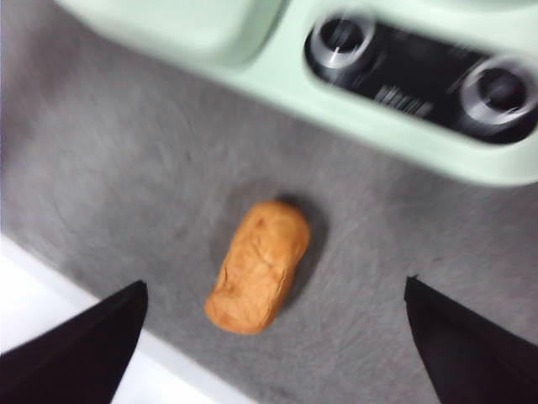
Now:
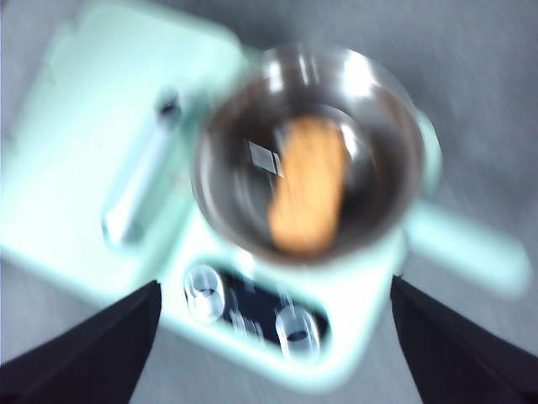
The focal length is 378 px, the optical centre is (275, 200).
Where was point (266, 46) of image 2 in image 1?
out of view
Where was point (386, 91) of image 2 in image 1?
out of view
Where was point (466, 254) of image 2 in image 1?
out of view
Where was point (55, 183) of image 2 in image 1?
out of view
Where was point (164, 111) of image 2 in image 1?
out of view
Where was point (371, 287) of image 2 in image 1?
out of view
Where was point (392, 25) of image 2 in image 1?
out of view
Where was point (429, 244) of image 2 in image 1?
out of view
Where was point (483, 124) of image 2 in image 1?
out of view
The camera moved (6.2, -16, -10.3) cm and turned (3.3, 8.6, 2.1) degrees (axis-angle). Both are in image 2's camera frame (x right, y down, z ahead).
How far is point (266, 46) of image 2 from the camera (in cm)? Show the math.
In image 1: out of view, so can't triangulate
Estimated depth ≈ 41.1 cm
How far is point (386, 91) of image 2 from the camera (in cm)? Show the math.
In image 1: out of view, so can't triangulate
Estimated depth ≈ 23.9 cm
